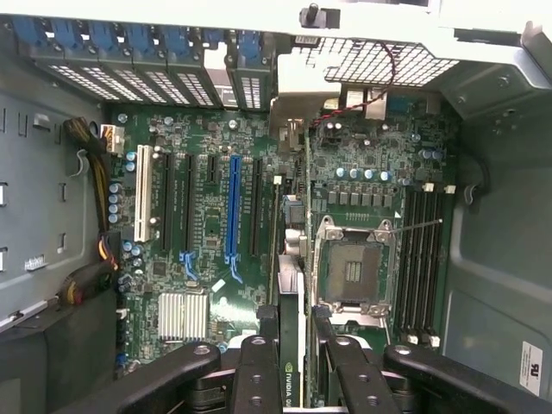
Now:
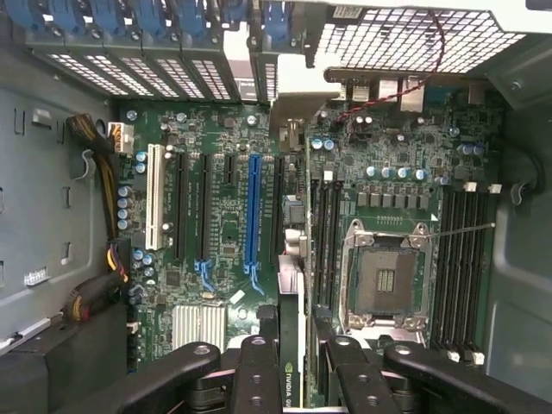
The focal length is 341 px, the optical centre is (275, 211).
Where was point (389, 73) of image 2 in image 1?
[355, 85]
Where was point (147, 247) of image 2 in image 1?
[136, 239]
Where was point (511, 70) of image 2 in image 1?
[458, 86]
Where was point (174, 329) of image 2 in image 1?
[160, 315]
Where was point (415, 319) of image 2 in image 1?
[379, 306]
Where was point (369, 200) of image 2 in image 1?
[339, 198]
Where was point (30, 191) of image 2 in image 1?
[31, 187]
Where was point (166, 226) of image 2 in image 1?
[153, 220]
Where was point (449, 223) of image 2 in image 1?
[411, 220]
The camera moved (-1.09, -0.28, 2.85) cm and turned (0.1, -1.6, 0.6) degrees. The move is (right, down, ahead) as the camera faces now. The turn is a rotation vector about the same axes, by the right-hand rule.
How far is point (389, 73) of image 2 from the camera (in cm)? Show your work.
In image 1: (355, 85)
Lens distortion: small
With the camera's turn undone = (355, 85) rotated by (-0.1, 1.6, -0.6) degrees = (364, 84)
Shift in x = 364 - 389 = -25 px
Pixels from centre = 364 - 275 = 89 px
Depth = (focal length * move right - pixels from centre * move ahead) / shift = (341 * (-1.09) - 89 * 2.85) / (-25) = (-371.69 - 253.65) / (-25) = -625.34 / (-25) = 25.0 cm
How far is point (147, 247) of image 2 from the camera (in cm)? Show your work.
In image 1: (136, 239)
Lens distortion: small
With the camera's turn undone = (136, 239) rotated by (-0.1, 1.6, -0.6) degrees = (147, 241)
Shift in y = 241 - 247 = -6 px, too small to triangulate
Depth ~ 27.4 cm
